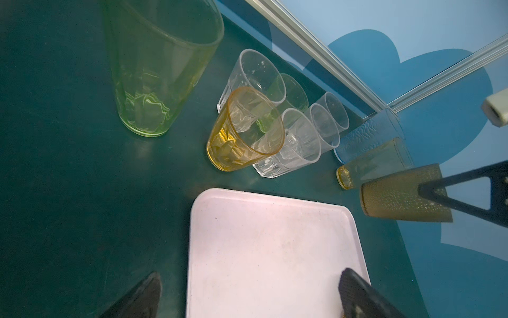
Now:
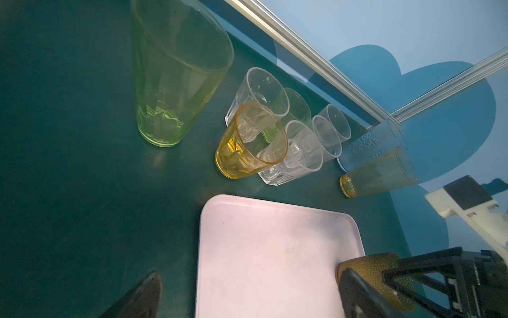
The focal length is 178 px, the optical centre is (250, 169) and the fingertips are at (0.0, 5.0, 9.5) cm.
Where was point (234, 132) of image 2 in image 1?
[226, 120]
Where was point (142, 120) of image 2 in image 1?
[121, 106]
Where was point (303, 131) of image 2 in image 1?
[300, 121]
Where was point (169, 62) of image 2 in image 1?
[148, 34]
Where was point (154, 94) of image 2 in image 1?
[132, 74]
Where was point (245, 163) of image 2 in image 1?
[238, 154]
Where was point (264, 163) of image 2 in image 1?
[259, 154]
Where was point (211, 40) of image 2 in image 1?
[198, 12]
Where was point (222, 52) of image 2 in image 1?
[210, 25]
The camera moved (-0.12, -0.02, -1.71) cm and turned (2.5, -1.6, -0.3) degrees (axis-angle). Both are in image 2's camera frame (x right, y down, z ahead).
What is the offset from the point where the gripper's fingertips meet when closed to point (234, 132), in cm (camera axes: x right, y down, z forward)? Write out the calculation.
In image 1: (226, 120)
Lens distortion: small
With the camera's turn undone = (226, 120) rotated by (-2.5, 1.6, 0.3) degrees = (232, 128)
Parallax in y = 128 - 132 = -4 px, too small to triangulate
Depth by eye ≈ 20.9 cm
Right of the camera ≈ -1.9 cm
Down from the camera ≈ -4.0 cm
Offset = (right, down, depth) - fingertips = (-1.9, -4.0, 20.9) - (0.0, 5.0, 9.5) = (-1.9, -9.0, 11.4) cm
If I closed now, would that point be between the fingertips? no
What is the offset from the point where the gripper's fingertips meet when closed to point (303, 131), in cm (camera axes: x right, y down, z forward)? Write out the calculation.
In image 1: (300, 121)
Lens distortion: small
With the camera's turn undone = (300, 121) rotated by (-2.5, 1.6, 0.3) degrees = (305, 129)
Parallax in x = 305 - 303 = 2 px, too small to triangulate
Depth by eye ≈ 29.7 cm
Right of the camera ≈ 8.9 cm
Down from the camera ≈ -5.9 cm
Offset = (right, down, depth) - fingertips = (8.9, -5.9, 29.7) - (0.0, 5.0, 9.5) = (8.9, -10.9, 20.2) cm
If I closed now, would that point be between the fingertips? no
